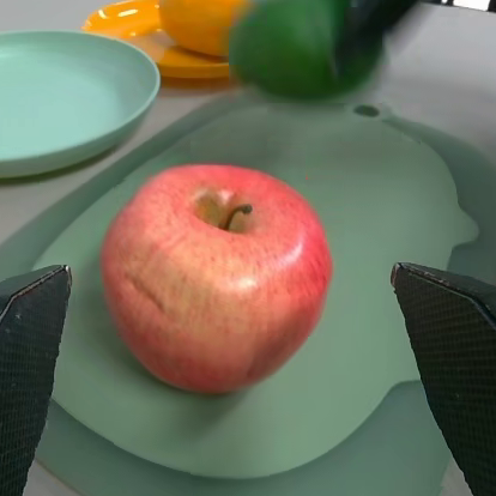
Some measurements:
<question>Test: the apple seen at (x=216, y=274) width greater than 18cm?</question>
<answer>no</answer>
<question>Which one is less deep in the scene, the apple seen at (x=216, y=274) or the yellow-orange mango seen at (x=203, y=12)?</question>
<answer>the apple</answer>
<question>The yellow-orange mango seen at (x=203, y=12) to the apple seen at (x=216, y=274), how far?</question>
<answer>31.8cm</answer>
